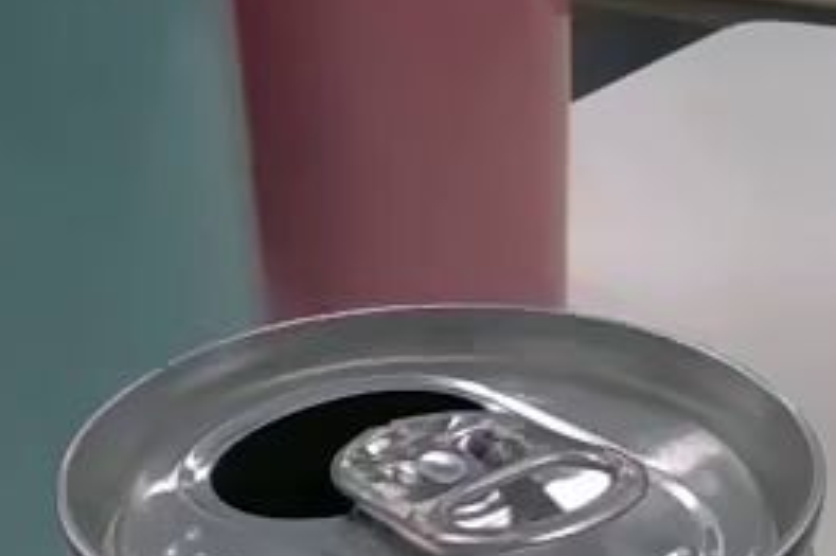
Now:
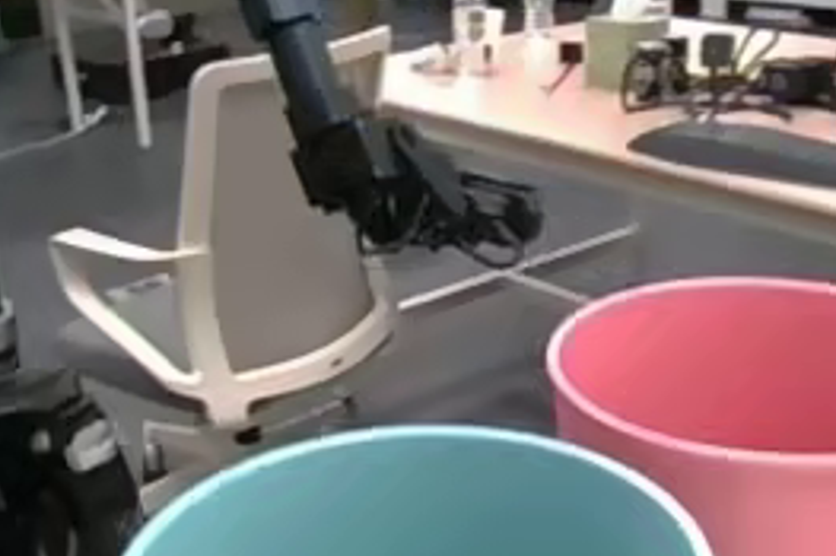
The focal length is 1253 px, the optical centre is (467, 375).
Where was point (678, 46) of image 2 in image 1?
out of view
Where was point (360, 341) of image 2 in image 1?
hidden
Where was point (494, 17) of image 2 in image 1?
out of view
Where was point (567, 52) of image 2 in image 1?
out of view
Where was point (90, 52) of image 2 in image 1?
out of view
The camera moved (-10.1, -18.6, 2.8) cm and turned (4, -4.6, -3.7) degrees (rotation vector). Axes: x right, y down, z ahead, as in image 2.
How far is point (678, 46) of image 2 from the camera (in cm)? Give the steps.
In image 1: out of view, so can't triangulate
Depth ~ 231.8 cm
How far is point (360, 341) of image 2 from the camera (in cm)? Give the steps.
In image 1: hidden, so can't triangulate
Depth ~ 212.7 cm
